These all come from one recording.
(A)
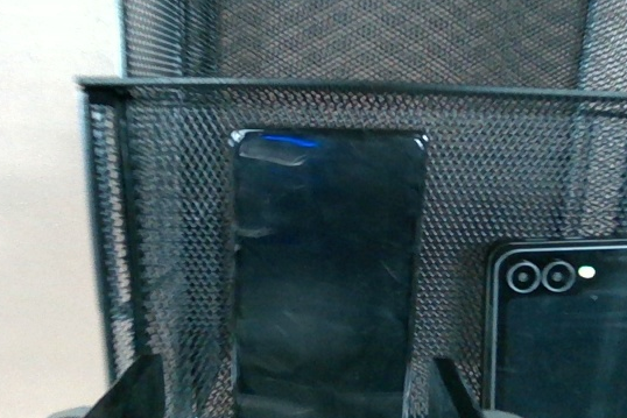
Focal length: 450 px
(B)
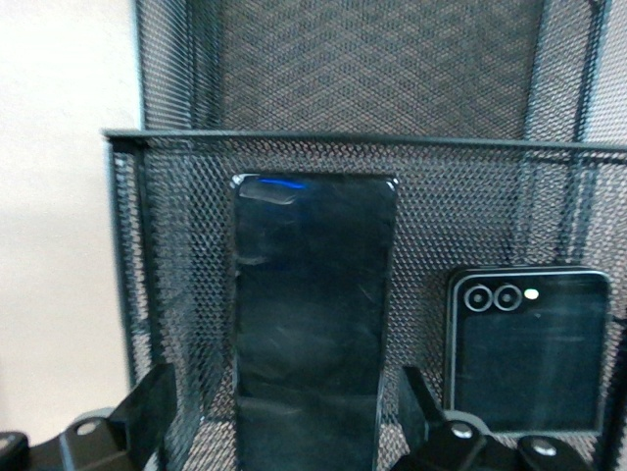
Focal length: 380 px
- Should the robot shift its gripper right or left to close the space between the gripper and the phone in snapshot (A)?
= right
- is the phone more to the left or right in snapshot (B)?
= right
